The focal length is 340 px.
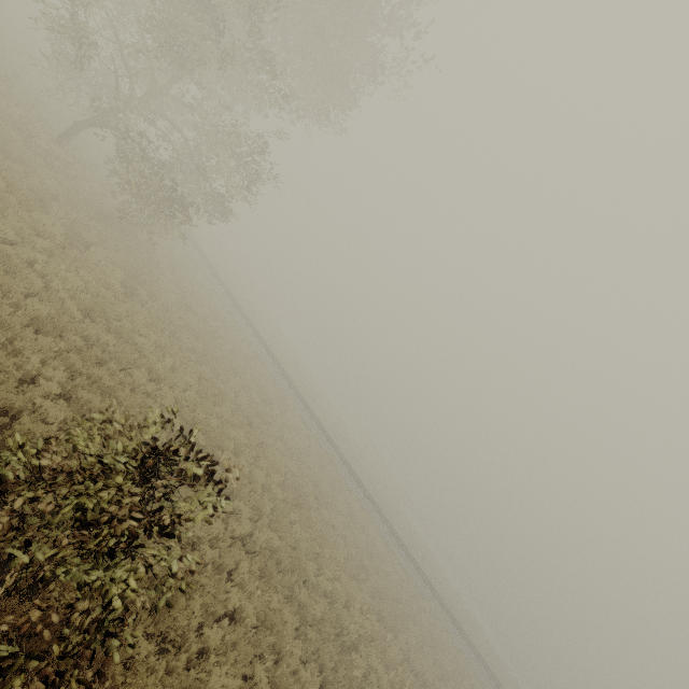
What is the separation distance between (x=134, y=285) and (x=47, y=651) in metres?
12.5

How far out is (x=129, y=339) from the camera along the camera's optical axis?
10.9 meters

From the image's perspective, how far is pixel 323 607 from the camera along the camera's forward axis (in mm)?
10117

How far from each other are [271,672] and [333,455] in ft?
63.6

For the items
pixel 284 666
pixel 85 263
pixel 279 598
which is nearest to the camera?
pixel 284 666

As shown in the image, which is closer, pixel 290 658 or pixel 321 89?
pixel 290 658

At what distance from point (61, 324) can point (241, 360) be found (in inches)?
512

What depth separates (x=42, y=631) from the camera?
3.96 meters

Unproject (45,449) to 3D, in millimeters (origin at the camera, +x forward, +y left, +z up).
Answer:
(4676, 4055, -1425)

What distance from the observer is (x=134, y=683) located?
4.59m

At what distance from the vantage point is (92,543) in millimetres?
3662

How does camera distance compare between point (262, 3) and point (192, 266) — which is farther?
point (192, 266)

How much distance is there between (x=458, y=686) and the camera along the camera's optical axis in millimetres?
17922

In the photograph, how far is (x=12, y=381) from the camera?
5773 millimetres

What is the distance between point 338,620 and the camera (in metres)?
10.9

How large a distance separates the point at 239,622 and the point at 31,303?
855 centimetres

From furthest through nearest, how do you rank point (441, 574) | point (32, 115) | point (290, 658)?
point (441, 574), point (32, 115), point (290, 658)

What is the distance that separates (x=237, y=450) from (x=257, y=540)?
3.60 m

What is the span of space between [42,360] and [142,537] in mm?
4136

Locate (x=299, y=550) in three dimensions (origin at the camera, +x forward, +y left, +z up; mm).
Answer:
(11328, 1469, -6779)

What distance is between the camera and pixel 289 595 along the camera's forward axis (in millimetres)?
9977
